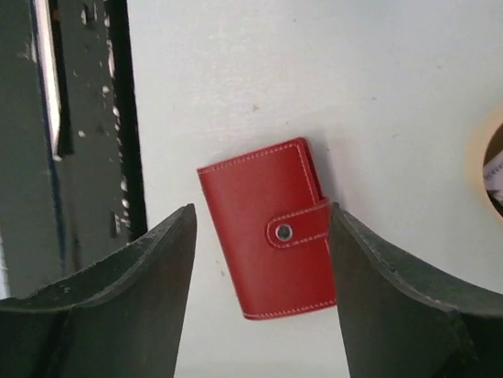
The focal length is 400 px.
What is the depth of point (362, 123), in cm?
24.6
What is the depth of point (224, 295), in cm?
28.2
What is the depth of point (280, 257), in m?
0.24
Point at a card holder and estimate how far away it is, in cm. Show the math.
Position in the image: (268, 202)
Edges: (251, 151), (302, 312)
Size in the image = √((302 − 251)² + (312 − 151)²) = 169 px
Actual size ≈ 10.3 cm
Distance = focal length × actual size / size in the image = 400 × 10.3 / 169 = 24.4 cm
